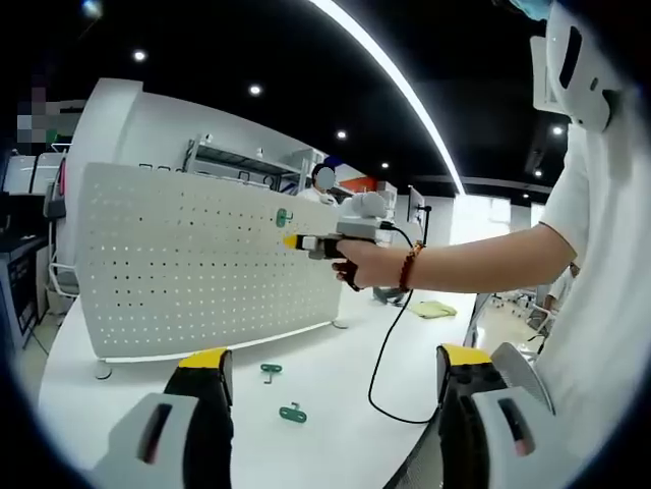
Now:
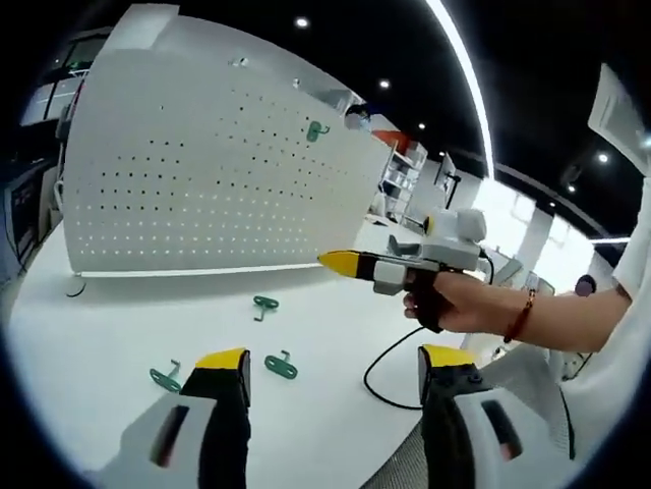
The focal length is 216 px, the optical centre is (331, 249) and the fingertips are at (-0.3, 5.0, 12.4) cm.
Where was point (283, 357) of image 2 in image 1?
[293, 407]
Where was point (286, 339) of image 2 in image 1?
[295, 393]
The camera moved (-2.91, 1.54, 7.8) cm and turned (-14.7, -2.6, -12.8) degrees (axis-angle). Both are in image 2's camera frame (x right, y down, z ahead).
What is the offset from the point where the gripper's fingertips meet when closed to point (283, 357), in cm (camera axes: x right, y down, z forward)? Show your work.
Same point in image 1: (293, 407)
Lens distortion: too large to triangulate
Depth by eye ≈ 26.9 cm
Right of the camera ≈ -6.7 cm
Down from the camera ≈ 15.0 cm
Offset = (right, down, depth) − fingertips = (-6.7, 15.0, 26.9) − (-0.3, 5.0, 12.4) = (-6.4, 10.0, 14.5) cm
Is that point where the fingertips would close? no
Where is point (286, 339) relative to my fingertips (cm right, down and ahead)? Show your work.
Same point in image 1: (295, 393)
Lens distortion: too large to triangulate
Depth by eye ≈ 30.4 cm
Right of the camera ≈ -6.8 cm
Down from the camera ≈ 13.8 cm
Offset = (right, down, depth) − fingertips = (-6.8, 13.8, 30.4) − (-0.3, 5.0, 12.4) = (-6.5, 8.8, 18.0) cm
Is that point where the fingertips would close? no
